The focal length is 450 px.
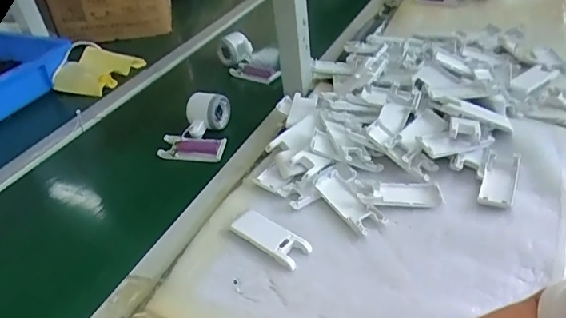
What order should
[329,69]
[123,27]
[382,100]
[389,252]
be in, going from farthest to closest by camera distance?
[123,27], [329,69], [382,100], [389,252]

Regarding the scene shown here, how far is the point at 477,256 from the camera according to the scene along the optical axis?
0.49 m

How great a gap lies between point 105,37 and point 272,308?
90.2 centimetres

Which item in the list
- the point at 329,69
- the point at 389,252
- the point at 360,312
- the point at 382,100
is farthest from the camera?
the point at 329,69

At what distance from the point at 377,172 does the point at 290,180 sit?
0.392 ft

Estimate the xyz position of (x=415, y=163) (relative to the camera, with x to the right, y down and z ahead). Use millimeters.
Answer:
(175, 6, 602)

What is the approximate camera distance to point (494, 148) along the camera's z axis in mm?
610

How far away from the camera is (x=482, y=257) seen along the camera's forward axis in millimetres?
491

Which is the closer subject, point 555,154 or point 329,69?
point 555,154

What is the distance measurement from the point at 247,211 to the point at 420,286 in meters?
0.22

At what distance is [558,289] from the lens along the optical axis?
32.9 centimetres

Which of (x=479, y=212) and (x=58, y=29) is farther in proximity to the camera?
(x=58, y=29)

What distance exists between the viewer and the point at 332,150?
24.42 inches

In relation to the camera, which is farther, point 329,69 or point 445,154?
point 329,69

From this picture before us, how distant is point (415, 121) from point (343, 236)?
214 millimetres

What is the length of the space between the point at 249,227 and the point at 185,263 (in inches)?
3.29

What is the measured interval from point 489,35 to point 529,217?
47.9 centimetres

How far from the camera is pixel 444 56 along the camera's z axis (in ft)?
2.36

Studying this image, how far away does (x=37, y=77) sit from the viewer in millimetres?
889

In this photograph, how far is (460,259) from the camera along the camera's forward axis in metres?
0.49

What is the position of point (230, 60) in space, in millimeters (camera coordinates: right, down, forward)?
(-107, -202, 933)

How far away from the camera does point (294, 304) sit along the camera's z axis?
471mm

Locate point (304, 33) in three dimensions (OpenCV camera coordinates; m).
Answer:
(0.035, -0.199, 0.722)
